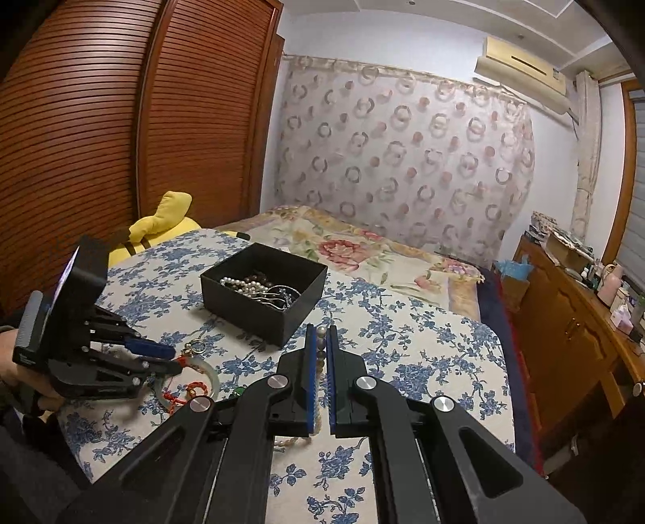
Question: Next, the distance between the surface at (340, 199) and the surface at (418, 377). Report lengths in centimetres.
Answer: Roughly 206.7 cm.

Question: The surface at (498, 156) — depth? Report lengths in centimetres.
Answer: Roughly 146.8 cm.

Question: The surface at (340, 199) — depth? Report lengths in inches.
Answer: Roughly 85.8 in.

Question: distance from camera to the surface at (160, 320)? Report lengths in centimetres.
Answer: Roughly 27.9 cm.

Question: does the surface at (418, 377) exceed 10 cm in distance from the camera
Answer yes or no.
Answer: Yes.

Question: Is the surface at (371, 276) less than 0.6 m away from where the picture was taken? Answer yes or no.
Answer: No.

